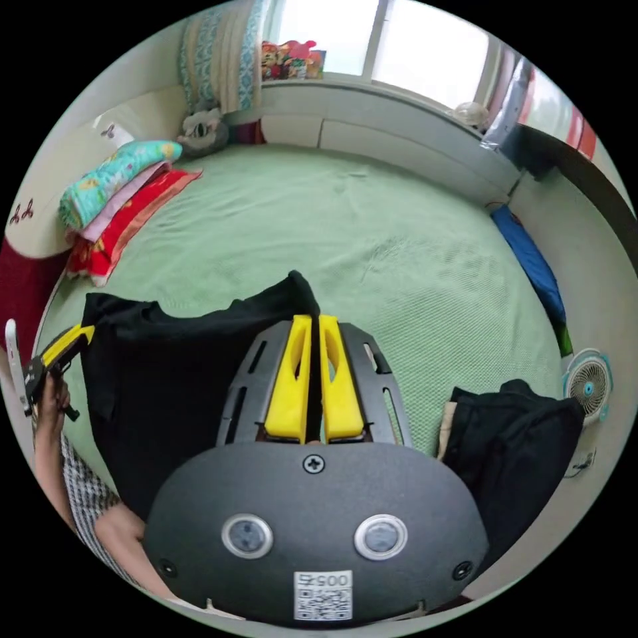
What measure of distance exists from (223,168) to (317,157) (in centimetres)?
45.4

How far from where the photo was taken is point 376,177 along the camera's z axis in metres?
0.642

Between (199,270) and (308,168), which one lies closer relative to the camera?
(199,270)

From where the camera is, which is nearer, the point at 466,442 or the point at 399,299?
the point at 466,442

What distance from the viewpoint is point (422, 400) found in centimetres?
25.8

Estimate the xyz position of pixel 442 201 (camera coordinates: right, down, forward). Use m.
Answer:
(0.556, -0.555, 0.631)

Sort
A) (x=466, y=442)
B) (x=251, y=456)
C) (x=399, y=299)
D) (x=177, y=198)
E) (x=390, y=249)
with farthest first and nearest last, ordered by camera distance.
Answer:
(x=177, y=198)
(x=390, y=249)
(x=399, y=299)
(x=466, y=442)
(x=251, y=456)

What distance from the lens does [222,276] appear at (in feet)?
1.084

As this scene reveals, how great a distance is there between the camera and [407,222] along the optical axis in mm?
485

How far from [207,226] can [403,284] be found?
51.2 centimetres

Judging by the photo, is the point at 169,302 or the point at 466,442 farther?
the point at 169,302

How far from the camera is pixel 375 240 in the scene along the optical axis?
420 millimetres

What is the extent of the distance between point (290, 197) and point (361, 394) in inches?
23.41

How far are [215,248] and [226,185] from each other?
38.6cm

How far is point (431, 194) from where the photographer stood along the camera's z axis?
644mm

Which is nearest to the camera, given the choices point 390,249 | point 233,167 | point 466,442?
point 466,442

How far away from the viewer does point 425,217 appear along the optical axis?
0.518 m

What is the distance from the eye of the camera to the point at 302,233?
15.92 inches

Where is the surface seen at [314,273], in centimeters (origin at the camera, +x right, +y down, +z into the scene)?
(-1.4, -9.5, 35.2)

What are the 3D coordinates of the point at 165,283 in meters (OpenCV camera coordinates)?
(-0.342, -0.085, 0.315)

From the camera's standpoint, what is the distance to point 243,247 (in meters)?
0.369

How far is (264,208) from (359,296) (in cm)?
37.2

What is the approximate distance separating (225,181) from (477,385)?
3.218 ft
